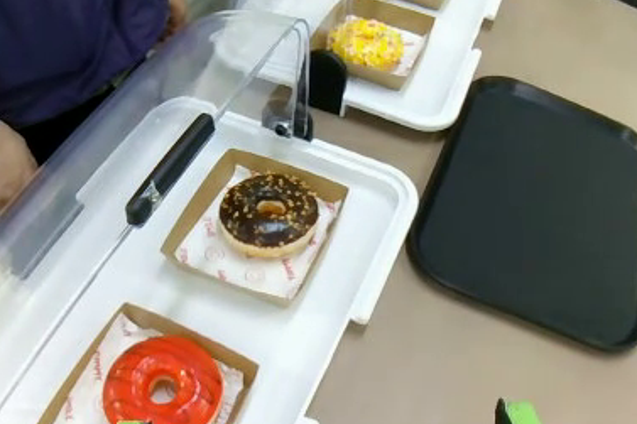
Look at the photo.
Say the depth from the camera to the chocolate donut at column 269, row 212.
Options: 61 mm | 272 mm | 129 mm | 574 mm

574 mm

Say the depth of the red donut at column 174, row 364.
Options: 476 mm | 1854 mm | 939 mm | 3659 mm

476 mm

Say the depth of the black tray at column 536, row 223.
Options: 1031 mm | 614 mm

614 mm

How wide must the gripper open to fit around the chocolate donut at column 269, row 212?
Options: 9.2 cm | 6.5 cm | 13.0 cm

9.2 cm

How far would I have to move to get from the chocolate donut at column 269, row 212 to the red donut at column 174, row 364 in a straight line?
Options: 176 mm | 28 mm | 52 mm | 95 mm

176 mm

